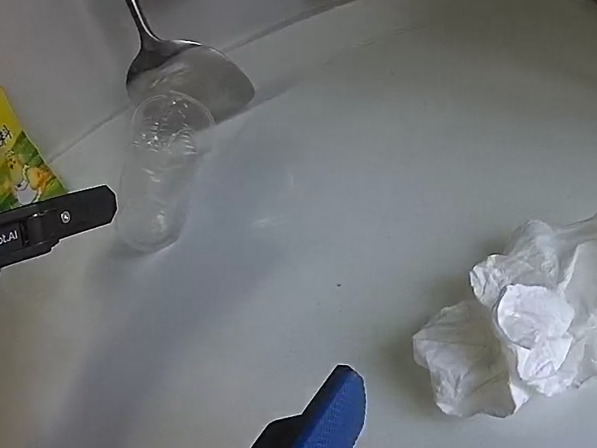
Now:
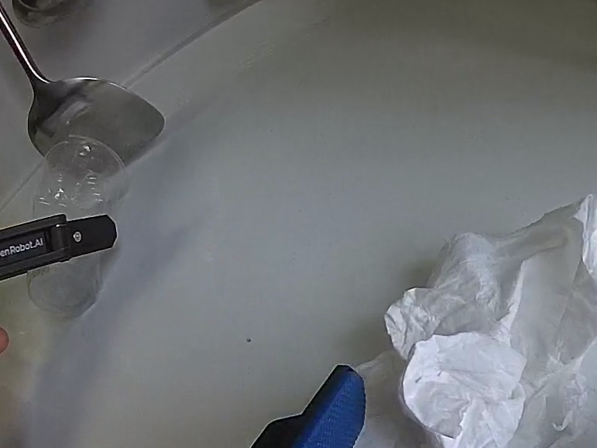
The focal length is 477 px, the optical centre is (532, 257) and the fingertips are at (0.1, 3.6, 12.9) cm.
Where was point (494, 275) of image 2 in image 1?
[555, 252]
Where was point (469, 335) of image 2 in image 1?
[539, 288]
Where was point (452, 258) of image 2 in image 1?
[525, 236]
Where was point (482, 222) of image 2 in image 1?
[546, 213]
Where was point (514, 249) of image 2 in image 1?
[571, 236]
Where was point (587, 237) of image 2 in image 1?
out of view
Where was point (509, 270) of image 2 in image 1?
[566, 250]
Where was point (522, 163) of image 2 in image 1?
[577, 174]
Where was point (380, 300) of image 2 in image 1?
[461, 262]
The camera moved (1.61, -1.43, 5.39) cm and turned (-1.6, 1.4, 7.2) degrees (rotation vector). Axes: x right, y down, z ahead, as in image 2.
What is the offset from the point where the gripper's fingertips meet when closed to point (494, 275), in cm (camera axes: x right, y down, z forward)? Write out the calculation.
Same point in image 1: (555, 252)
Lens distortion: small
Without the rotation = (555, 252) rotated by (1.6, -1.4, -7.2) degrees = (542, 237)
Parallax in x = 542 - 494 = 48 px
Pixels from centre = 542 - 532 = 10 px
Depth = (focal length * move right - pixels from centre * move ahead) / parallax = (477 * 1.61 - 10 * 5.39) / 48 = (767.97 - 53.9) / 48 = 714.07 / 48 = 14.9 cm
Right of the camera = (x - centre x) * depth / focal length = (494 - 532) * 14.9 / 477 = -1.2 cm
Down from the camera = (y - centre y) * depth / focal length = (275 - 257) * 14.9 / 477 = 0.6 cm
Offset = (right, down, depth) - fingertips = (-1.2, 0.6, 14.9) - (0.1, 3.6, 12.9) = (-1.3, -3.0, 2.0) cm
Is that point where the fingertips would close? no
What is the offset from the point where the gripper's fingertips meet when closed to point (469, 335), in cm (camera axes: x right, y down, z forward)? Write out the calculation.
Same point in image 1: (539, 288)
Lens distortion: small
Without the rotation = (539, 288) rotated by (1.6, -1.4, -7.2) degrees = (530, 274)
Parallax in x = 530 - 469 = 61 px
Pixels from centre = 530 - 532 = -2 px
Depth = (focal length * move right - pixels from centre * move ahead) / parallax = (477 * 1.61 - (-2) * 5.39) / 61 = (767.97 - (-10.78)) / 61 = 778.75 / 61 = 12.8 cm
Right of the camera = (x - centre x) * depth / focal length = (469 - 532) * 12.8 / 477 = -1.7 cm
Down from the camera = (y - centre y) * depth / focal length = (335 - 257) * 12.8 / 477 = 2.1 cm
Offset = (right, down, depth) - fingertips = (-1.7, 2.1, 12.8) - (0.1, 3.6, 12.9) = (-1.8, -1.5, -0.1) cm
Is that point where the fingertips would close? maybe
